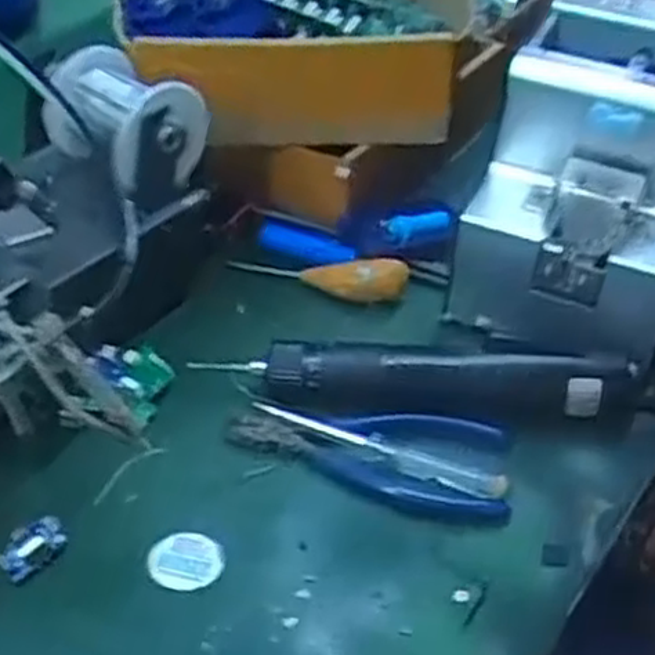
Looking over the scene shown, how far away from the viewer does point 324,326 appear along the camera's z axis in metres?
0.56

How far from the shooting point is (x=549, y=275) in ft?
1.76

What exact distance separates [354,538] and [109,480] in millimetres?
128

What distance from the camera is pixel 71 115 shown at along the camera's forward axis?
20.51 inches

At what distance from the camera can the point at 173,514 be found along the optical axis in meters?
0.48

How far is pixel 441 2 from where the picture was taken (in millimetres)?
735

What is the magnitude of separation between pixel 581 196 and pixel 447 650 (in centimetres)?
26.3

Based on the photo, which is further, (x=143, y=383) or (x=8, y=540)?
(x=143, y=383)

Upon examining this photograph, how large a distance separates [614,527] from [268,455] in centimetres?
18.3

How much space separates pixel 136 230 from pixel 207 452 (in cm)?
13.2

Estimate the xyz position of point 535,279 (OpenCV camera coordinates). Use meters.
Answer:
(0.117, -0.027, 0.544)

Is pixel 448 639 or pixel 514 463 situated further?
pixel 514 463

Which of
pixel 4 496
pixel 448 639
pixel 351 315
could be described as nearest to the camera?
pixel 448 639

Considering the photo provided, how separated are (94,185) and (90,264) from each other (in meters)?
0.05

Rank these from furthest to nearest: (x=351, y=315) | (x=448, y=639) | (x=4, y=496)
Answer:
(x=351, y=315) → (x=4, y=496) → (x=448, y=639)

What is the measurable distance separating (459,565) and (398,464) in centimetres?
6.4

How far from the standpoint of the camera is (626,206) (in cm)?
53.2

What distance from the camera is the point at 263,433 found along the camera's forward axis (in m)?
0.51

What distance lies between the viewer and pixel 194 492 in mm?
493

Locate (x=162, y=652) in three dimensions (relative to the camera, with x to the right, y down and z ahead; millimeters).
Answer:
(-75, 147, 426)

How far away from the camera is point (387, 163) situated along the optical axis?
63.1 centimetres

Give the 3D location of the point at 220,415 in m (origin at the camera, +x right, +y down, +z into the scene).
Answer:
(-0.059, 0.048, 0.523)

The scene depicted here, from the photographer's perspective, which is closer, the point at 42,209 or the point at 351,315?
the point at 42,209
